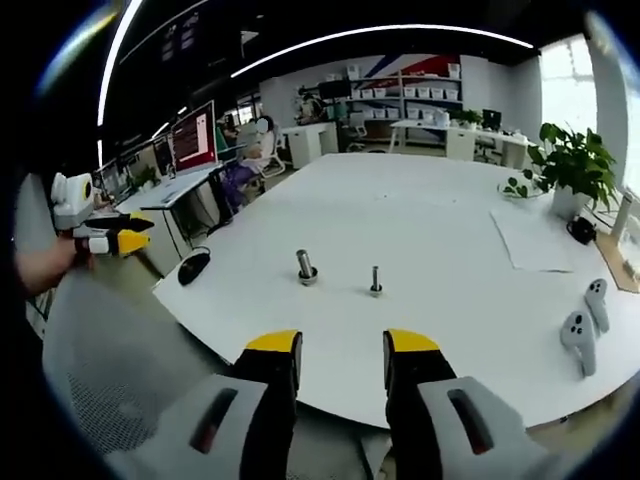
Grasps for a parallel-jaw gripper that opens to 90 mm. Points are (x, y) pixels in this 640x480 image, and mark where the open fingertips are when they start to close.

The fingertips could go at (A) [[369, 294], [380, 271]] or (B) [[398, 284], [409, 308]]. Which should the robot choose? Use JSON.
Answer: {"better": "A", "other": "misses"}

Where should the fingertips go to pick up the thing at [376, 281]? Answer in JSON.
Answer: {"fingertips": [[360, 286], [390, 278]]}

